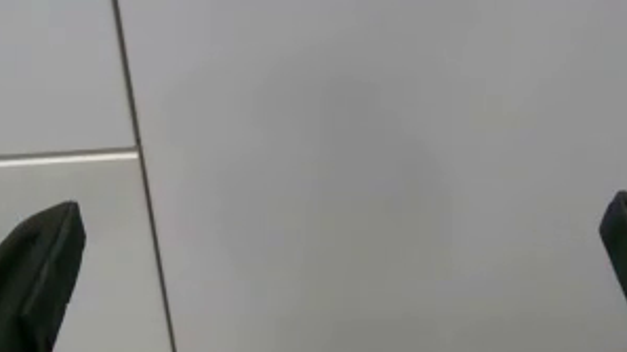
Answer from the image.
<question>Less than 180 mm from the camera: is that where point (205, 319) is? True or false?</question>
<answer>false</answer>
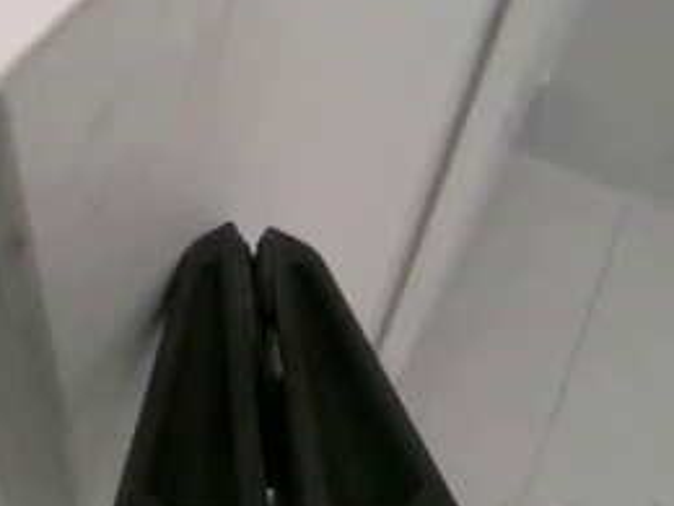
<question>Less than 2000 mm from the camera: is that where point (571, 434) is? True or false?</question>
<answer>true</answer>
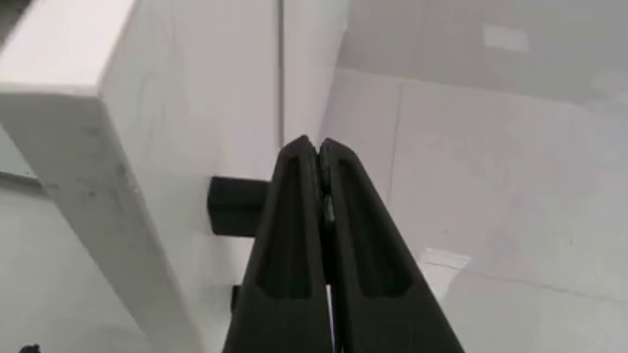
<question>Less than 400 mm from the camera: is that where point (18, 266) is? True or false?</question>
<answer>false</answer>
